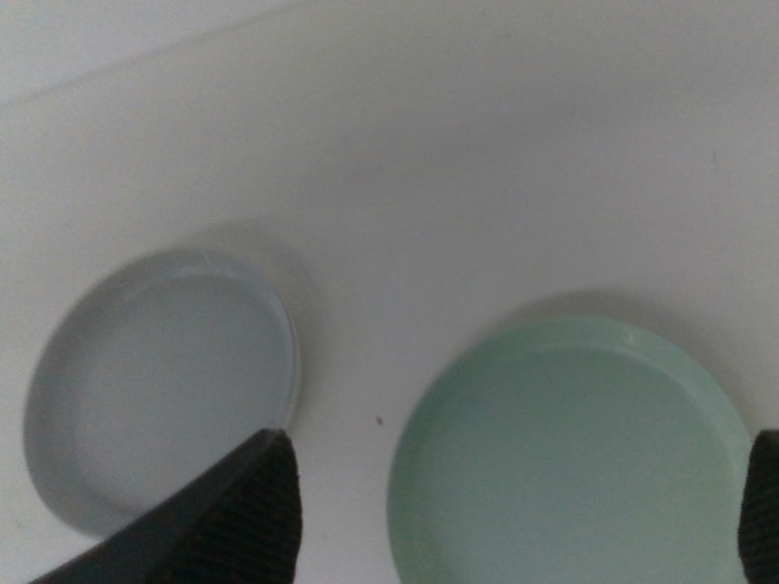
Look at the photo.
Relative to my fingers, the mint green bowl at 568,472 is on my right.
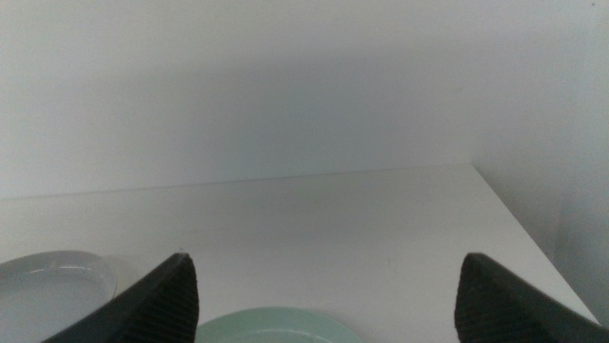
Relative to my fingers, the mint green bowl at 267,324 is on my left.
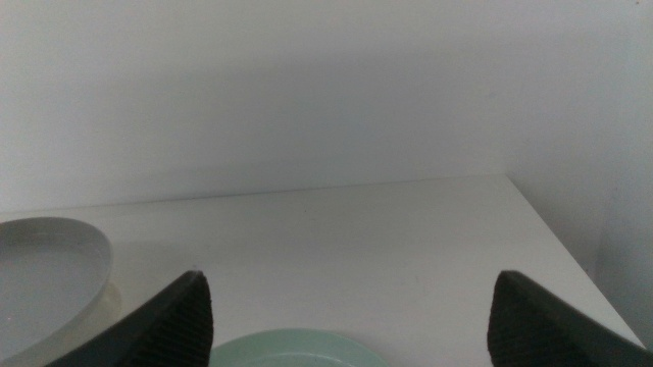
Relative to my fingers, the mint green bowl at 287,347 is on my left.
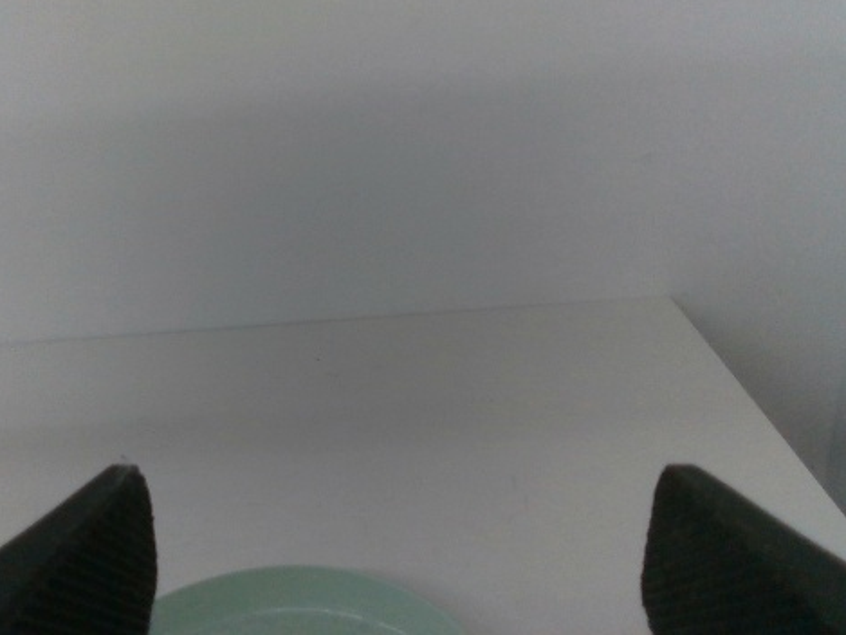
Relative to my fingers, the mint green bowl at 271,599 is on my left.
